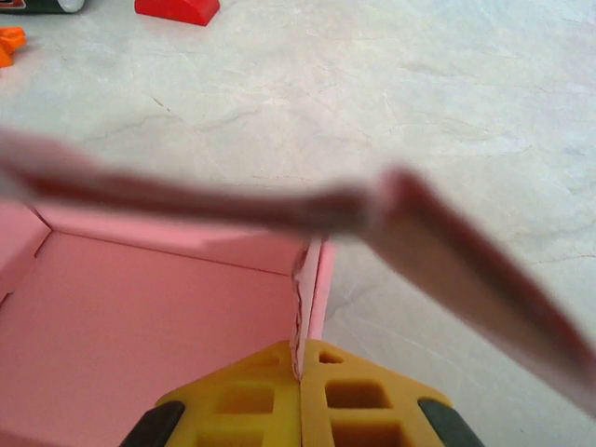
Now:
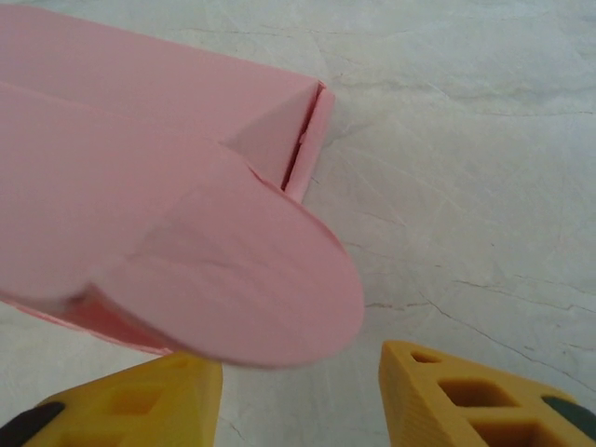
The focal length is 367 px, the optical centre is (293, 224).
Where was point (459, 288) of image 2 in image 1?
out of view
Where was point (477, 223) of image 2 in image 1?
[500, 403]
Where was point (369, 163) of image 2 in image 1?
[376, 335]
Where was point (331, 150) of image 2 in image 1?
[334, 321]
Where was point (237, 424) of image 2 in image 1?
out of view
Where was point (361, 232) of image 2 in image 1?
hidden
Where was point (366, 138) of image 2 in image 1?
[370, 303]
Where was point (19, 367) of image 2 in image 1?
out of view
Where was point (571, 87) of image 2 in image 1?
[568, 227]
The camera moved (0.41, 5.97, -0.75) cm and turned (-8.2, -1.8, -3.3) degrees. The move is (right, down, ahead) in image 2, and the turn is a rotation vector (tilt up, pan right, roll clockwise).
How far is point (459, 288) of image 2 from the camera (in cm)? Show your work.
In image 1: out of view, so can't triangulate
Depth ≈ 15.9 cm
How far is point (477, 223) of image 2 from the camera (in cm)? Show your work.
In image 1: (500, 403)
Lens distortion: small
Without the rotation = (500, 403) rotated by (8.2, 1.8, 3.3) degrees = (494, 355)
Shift in y = 355 − 223 = 132 px
Pixels from centre = 355 − 224 = 131 px
Depth = (focal length × move down − pixels from centre × move ahead) ÷ shift = (367 × 5.97 − 131 × (-0.75)) ÷ 132 = (2190.99 − (-98.25)) ÷ 132 = 2289.24 ÷ 132 = 17.3 cm
